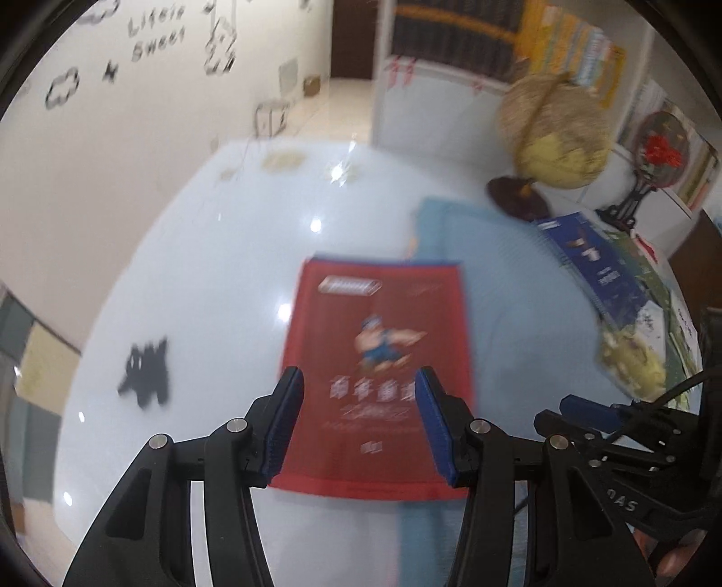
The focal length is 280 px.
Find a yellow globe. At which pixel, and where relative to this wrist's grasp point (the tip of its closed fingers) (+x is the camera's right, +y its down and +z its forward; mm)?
(560,131), offset (247, -241, 92)

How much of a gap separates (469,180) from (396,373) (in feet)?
1.27

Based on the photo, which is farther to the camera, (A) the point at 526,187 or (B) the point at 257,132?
(B) the point at 257,132

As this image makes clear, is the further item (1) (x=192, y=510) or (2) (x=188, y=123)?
(2) (x=188, y=123)

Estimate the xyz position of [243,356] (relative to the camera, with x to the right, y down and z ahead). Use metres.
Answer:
(-0.107, 0.052, 0.241)

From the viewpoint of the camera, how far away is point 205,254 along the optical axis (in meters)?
0.31

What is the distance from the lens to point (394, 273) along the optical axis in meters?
0.28

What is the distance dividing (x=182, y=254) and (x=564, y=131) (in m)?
0.51

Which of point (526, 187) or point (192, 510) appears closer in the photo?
point (192, 510)

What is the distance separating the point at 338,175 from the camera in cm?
40.7

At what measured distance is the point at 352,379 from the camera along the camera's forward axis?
21.9cm

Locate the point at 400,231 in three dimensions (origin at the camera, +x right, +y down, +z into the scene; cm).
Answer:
(5.3, -8.7, 34.0)

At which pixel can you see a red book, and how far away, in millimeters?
(379, 361), 228 millimeters

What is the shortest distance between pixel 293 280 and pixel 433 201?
0.23 m

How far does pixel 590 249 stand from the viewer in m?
0.34

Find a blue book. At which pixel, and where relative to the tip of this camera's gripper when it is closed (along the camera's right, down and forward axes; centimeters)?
(595, 267), offset (37.3, -8.8, 18.4)

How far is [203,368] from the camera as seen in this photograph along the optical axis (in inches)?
9.07

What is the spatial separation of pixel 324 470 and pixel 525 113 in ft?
1.44

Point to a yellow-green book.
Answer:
[632,361]

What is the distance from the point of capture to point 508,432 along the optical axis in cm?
20.3

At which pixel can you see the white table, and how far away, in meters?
(203,270), 0.292 meters

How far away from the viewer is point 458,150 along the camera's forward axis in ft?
1.47

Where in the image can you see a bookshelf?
(496, 32)
